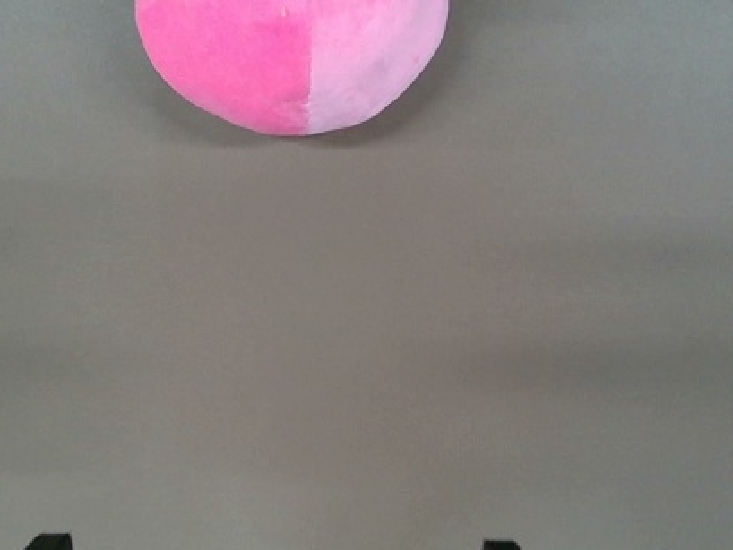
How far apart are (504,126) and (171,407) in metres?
0.35

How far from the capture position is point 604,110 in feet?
1.71

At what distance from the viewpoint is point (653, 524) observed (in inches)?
24.45

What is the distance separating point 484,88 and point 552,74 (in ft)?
0.16

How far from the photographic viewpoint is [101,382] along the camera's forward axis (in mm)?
569

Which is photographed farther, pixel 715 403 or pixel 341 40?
pixel 715 403

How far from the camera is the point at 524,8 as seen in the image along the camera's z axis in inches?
19.70

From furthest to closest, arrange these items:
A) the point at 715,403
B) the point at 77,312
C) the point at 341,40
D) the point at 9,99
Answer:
the point at 715,403, the point at 77,312, the point at 9,99, the point at 341,40

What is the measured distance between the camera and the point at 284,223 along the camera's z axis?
21.13 inches

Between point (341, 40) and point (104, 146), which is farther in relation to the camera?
point (104, 146)

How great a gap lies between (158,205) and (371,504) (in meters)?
0.32

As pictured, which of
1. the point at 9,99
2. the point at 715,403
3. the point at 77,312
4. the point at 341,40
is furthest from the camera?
the point at 715,403

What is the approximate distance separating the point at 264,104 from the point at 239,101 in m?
0.01

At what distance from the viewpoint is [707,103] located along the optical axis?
1.712 feet

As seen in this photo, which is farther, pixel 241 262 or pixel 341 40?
pixel 241 262

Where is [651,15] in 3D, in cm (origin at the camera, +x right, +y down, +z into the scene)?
(20.0, -18.3, 50.4)

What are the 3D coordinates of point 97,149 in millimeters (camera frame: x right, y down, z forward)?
(-203, -94, 516)

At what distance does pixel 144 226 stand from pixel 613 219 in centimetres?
36.3

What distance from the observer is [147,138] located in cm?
51.5

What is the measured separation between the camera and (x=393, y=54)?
417mm

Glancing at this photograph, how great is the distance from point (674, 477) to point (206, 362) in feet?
1.36

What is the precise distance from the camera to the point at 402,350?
569 mm

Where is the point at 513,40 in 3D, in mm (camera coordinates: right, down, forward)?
(104, -167, 506)
